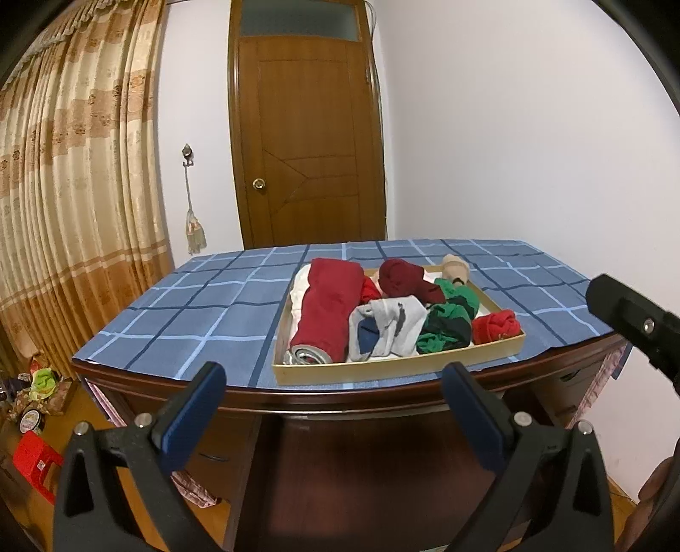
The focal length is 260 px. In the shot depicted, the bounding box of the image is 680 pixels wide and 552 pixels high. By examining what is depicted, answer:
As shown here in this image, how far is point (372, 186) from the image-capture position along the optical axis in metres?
1.520

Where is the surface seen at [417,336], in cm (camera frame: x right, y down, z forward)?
(9.7, 5.2, 28.2)

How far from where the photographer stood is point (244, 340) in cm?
34.9

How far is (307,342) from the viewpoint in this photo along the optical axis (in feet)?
0.866

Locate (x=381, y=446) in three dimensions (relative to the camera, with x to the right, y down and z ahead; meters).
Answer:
(0.072, 0.231, 0.332)

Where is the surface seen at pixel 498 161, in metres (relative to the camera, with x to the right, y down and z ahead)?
(0.644, -0.500, 0.767)

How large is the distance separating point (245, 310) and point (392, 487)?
362 millimetres

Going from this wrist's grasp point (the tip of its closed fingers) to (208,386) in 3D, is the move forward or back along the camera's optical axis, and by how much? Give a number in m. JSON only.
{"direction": "back", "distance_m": 0.042}

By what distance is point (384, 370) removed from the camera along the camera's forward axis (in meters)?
0.258

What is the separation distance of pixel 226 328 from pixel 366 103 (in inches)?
61.48

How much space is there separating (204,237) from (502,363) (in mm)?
1442

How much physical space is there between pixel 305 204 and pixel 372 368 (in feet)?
4.355

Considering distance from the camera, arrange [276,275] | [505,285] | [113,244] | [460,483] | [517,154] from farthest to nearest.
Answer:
[113,244]
[517,154]
[276,275]
[505,285]
[460,483]

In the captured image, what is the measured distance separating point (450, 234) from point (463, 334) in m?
1.065

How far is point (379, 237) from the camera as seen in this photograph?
1.673 metres

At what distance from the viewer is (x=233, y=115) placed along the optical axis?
109.0 cm

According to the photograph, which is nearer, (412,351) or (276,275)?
(412,351)

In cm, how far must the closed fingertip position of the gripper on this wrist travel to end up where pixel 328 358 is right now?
13.7

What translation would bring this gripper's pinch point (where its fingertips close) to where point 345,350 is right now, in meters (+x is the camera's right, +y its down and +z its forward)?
(0.015, 0.035, 0.165)

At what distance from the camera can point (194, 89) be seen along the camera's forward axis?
944mm

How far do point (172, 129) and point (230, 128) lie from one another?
0.337 meters

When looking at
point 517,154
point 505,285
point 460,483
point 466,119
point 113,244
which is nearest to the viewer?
point 460,483

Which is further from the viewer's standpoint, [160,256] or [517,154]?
[160,256]

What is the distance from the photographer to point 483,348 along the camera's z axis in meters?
0.253

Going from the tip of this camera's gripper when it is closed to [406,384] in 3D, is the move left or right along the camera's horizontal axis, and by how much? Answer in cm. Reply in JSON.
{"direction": "right", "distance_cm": 7.9}

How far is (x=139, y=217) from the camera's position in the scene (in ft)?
3.227

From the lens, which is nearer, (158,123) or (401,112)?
(158,123)
